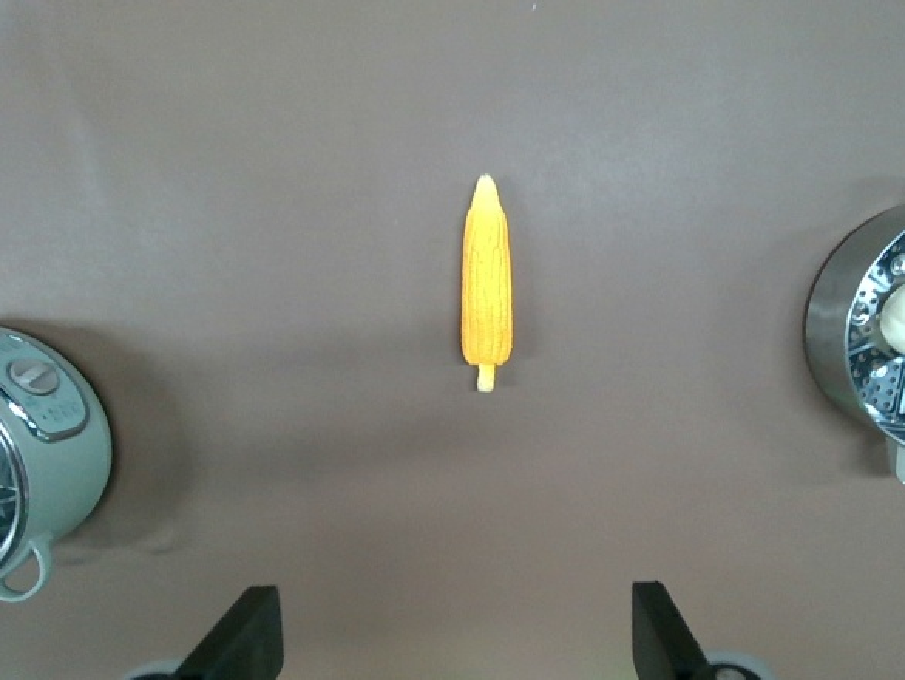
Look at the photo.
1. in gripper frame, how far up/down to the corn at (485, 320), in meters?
0.062 up
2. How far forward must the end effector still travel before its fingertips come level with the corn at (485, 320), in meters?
0.412
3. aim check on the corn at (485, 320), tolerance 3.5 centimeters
No
